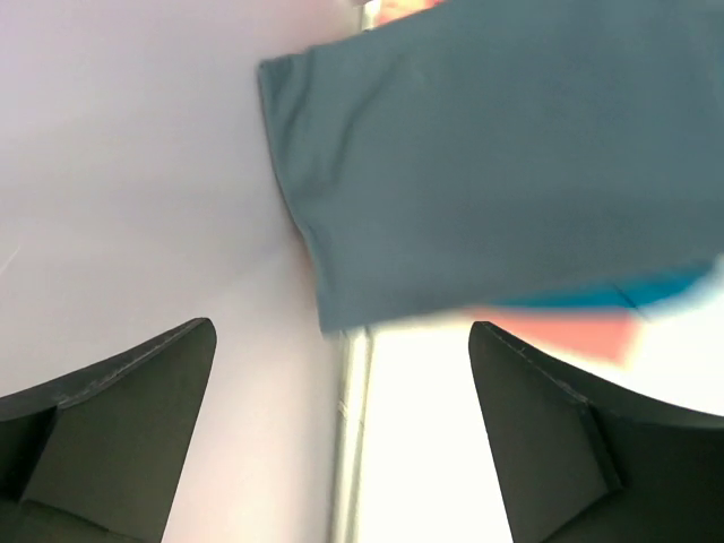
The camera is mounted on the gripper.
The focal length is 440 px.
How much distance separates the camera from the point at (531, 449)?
0.098 m.
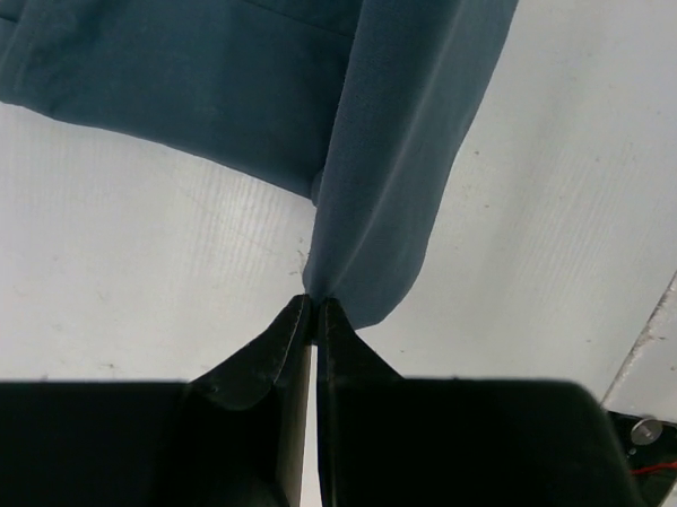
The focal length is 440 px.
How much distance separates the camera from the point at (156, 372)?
0.343 m.
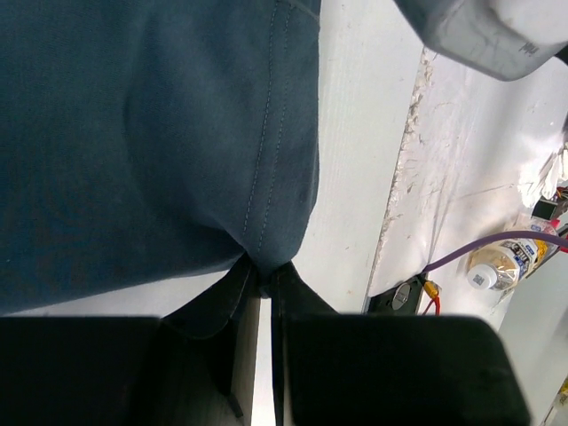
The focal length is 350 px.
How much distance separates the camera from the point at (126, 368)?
0.038 m.
